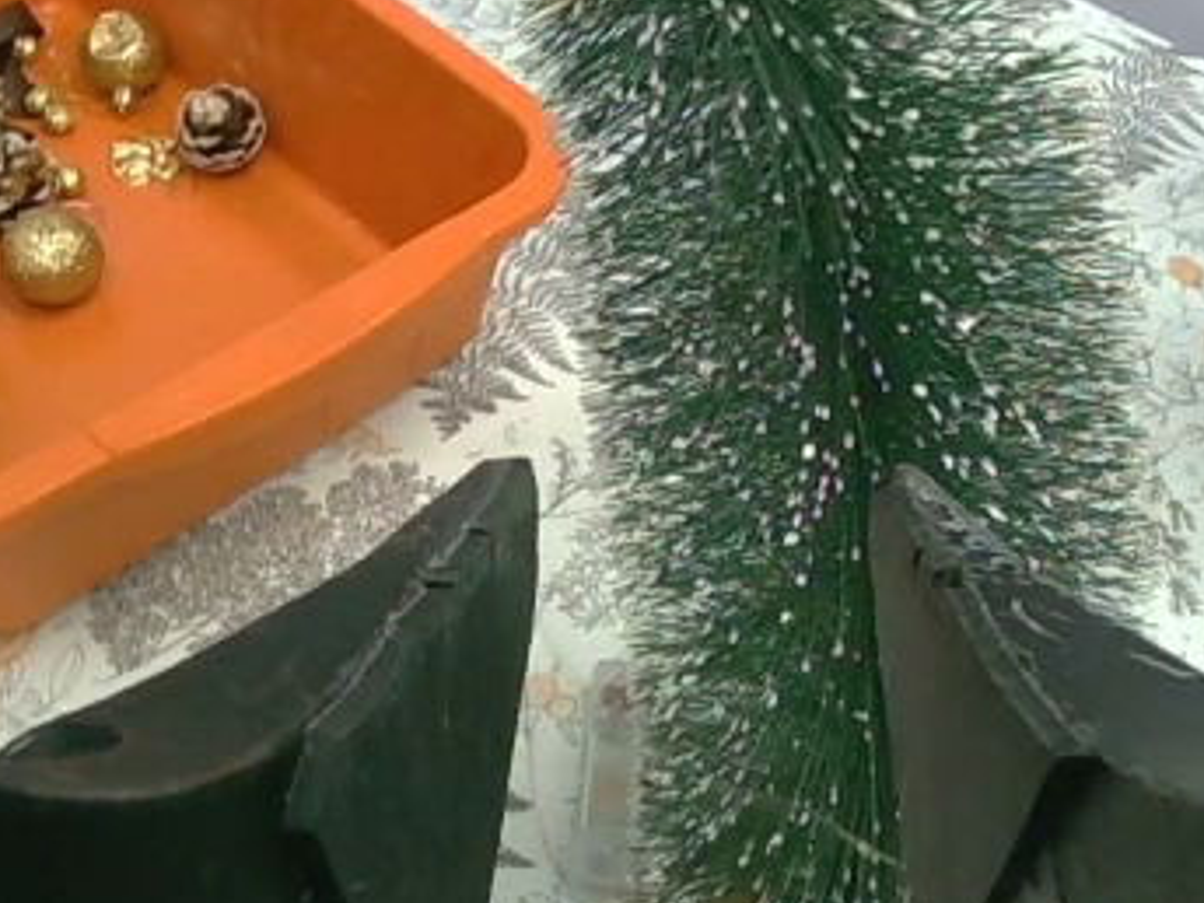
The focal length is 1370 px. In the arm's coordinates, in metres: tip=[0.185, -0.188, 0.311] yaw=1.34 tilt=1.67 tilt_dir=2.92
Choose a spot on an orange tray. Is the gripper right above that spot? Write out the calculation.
Orange tray: pixel (344, 292)
Spot straight below the gripper: below the picture
Error right in the picture ≈ -0.091 m
Error up in the picture ≈ 0.225 m
Picture right, in the arm's axes = (cos(yaw), sin(yaw)) = (cos(1.34), sin(1.34)) = (0.229, 0.973)
Picture up, in the arm's axes = (-sin(yaw), cos(yaw)) = (-0.973, 0.229)
Move = error right × picture right + error up × picture up = -0.091 × (0.229, 0.973) + 0.225 × (-0.973, 0.229) = (-0.240, -0.037) m
Goal = tip + move = (0.185, -0.188) + (-0.240, -0.037) = (-0.055, -0.225) m
Length of the move = √((-0.240)² + (-0.037)²) = 0.243 m
Lined up (within 0.02 m)? 0.243 ≥ 0.02, so no
